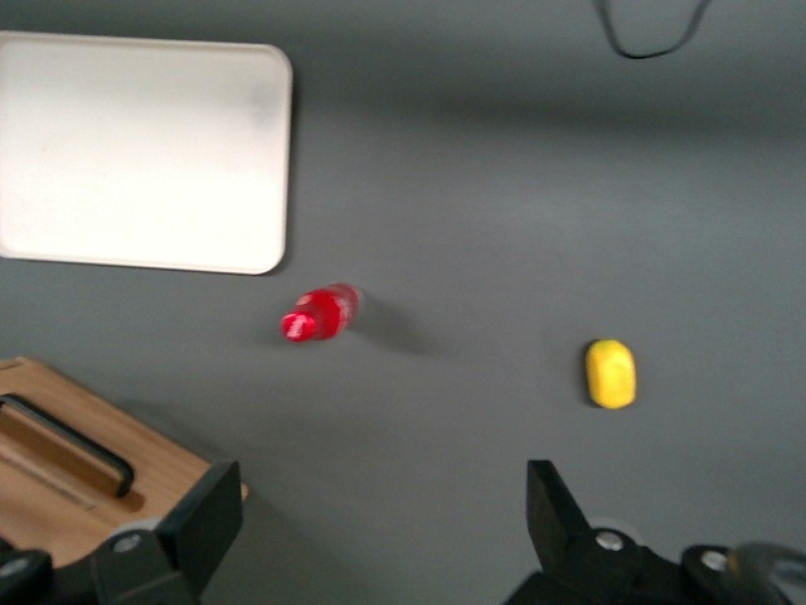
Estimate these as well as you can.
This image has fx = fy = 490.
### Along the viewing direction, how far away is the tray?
Somewhere near 59.0 centimetres.

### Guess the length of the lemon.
Looks like 7.9 centimetres.

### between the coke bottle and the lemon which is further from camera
The lemon is further away.

